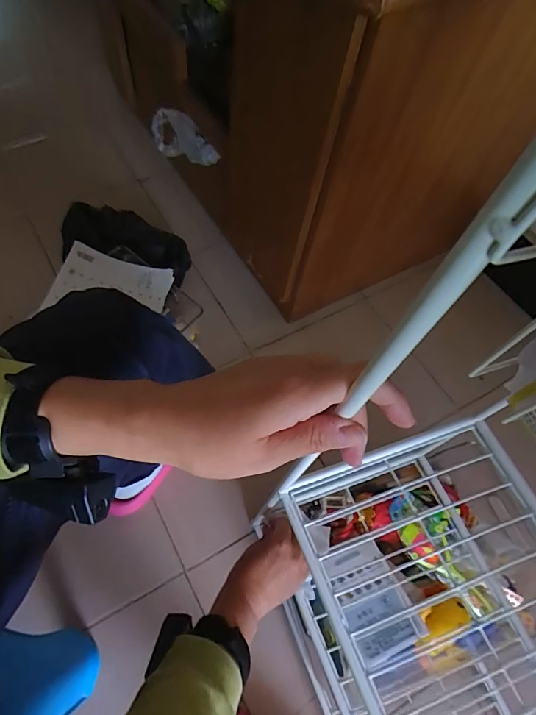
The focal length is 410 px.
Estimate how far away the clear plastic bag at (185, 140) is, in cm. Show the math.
Edges: (160, 108), (207, 166)
True size ≈ 16.0 cm
Size in the image = sqrt((207 - 160)^2 + (166 - 108)^2) = 75 px
Distance from the camera = focal length * true size / size in the image = 410 * 16.0 / 75 = 87.5 cm
